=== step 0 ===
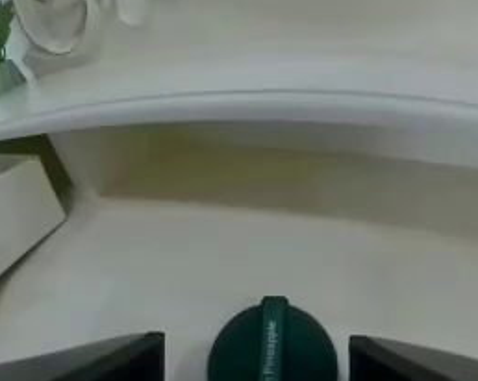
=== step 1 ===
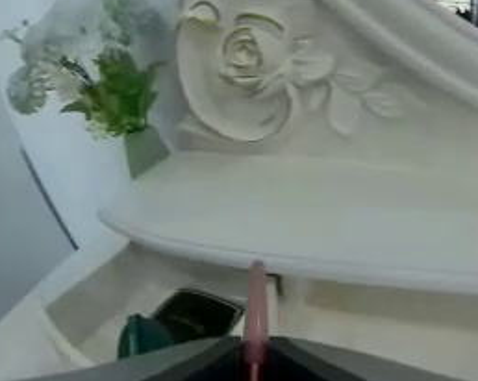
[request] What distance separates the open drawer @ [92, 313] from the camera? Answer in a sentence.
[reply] The distance between the lens and the open drawer @ [92, 313] is 8.3 inches.
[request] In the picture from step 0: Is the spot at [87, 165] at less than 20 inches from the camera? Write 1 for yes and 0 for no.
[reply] 1
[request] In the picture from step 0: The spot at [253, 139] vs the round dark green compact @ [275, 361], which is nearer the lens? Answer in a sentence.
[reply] Measured from the camera, the closer of the spot at [253, 139] and the round dark green compact @ [275, 361] is the round dark green compact @ [275, 361].
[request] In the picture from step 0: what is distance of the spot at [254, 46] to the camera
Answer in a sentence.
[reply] From the look of it, the spot at [254, 46] is 7.7 inches from the camera.
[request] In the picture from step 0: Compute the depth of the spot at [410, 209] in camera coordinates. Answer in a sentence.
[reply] Looking through the camera, the spot at [410, 209] is about 6.6 inches away.
